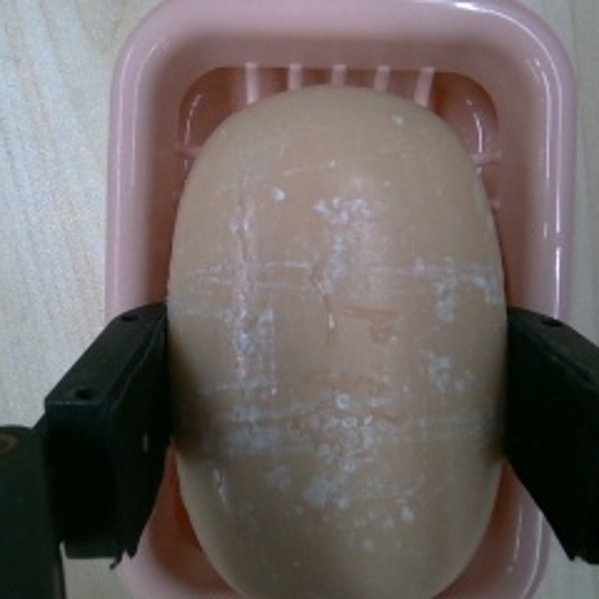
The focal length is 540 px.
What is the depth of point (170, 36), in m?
0.096
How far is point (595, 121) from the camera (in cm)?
12.8
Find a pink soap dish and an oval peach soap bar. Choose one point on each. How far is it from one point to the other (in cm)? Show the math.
Pink soap dish: at (467, 56), depth ≈ 9.8 cm
Oval peach soap bar: at (335, 275), depth ≈ 7.2 cm
Offset across the image ≈ 4.9 cm
Depth offset = 9.8 - 7.2 = 2.6 cm
Total distance = √(offset across the image² + depth offset²) = √(4.9² + 2.6²) = 5.5 cm
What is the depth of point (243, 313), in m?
0.074
